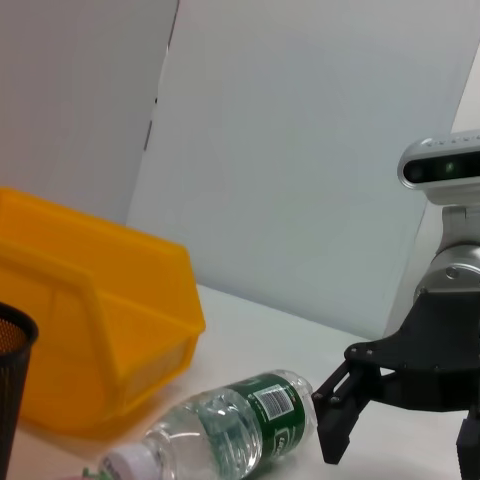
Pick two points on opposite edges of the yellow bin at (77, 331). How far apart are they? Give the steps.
Actual size: about 18.1 cm
Opposite edges: (29, 425), (98, 218)
Size in pixels = sqrt((98 - 29)^2 + (425 - 218)^2) = 218 px
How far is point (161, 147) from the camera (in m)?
0.870
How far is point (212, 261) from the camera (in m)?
0.872
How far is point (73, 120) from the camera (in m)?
0.685
